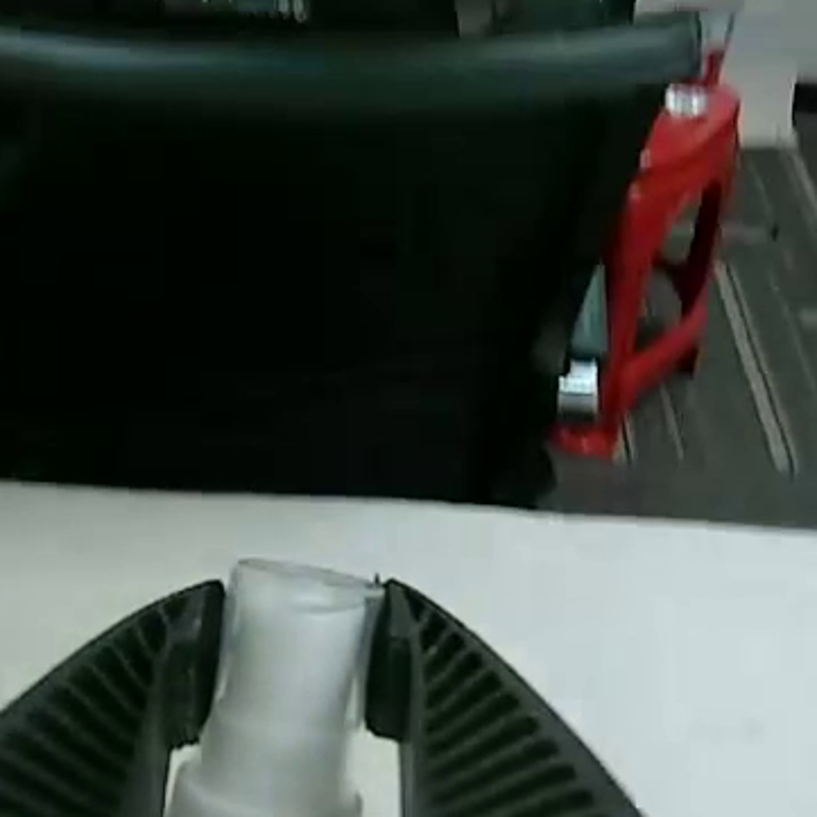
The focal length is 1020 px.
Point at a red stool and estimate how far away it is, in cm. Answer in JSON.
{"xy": [689, 159], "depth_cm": 113.4}
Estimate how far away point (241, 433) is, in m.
0.626
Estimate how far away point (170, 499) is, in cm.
50.8
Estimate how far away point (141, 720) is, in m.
0.109
